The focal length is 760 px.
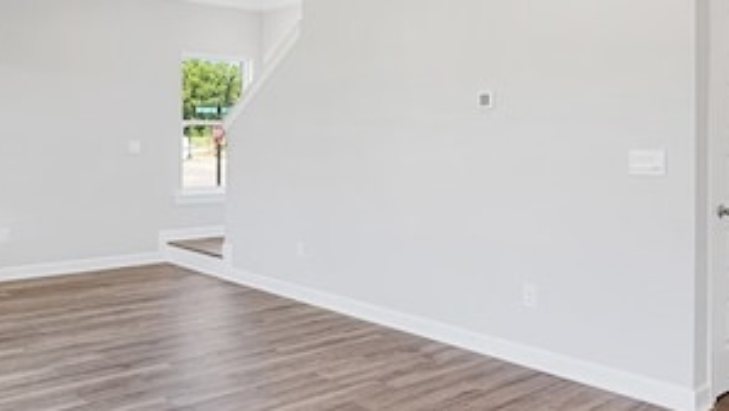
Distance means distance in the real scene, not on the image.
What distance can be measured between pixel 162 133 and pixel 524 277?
429 centimetres

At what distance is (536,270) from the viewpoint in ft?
14.5

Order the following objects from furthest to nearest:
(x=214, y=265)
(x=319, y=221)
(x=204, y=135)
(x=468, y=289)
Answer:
1. (x=204, y=135)
2. (x=214, y=265)
3. (x=319, y=221)
4. (x=468, y=289)

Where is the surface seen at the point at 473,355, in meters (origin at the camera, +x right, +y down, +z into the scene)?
(0.61, 0.86, 4.65)

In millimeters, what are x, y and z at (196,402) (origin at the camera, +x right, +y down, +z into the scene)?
(-830, 953, 3735)

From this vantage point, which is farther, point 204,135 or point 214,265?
point 204,135

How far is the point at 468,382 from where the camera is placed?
418cm

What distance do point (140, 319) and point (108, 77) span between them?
277cm

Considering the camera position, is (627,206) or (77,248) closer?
(627,206)

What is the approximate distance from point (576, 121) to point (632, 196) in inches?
19.5

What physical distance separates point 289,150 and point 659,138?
2880 millimetres

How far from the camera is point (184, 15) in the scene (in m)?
7.48

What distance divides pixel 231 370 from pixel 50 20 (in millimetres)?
4001

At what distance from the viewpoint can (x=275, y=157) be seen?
239 inches

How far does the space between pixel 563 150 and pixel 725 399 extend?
56.4 inches

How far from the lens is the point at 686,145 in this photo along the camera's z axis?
12.4 feet

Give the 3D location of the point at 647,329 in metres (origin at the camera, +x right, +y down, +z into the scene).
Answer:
(1.37, 0.59, 4.00)

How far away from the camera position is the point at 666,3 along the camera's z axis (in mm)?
3789

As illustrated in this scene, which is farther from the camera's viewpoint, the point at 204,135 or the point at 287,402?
the point at 204,135

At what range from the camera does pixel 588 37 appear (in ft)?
13.4

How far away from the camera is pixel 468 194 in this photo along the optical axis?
472cm

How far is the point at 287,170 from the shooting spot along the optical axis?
596 centimetres

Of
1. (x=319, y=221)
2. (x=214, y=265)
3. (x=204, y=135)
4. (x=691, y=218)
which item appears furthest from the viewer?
(x=204, y=135)
